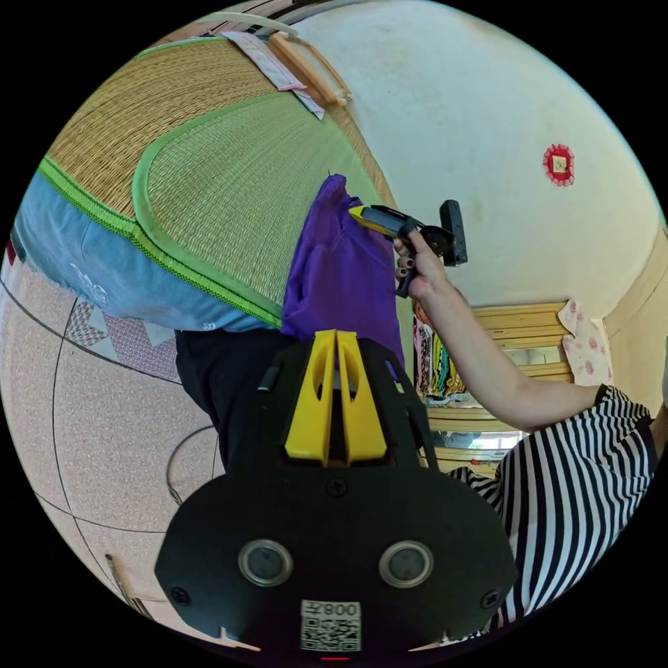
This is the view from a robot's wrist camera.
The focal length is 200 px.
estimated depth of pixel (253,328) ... 35.7 cm
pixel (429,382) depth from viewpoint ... 146.3 cm
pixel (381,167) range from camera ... 112.8 cm
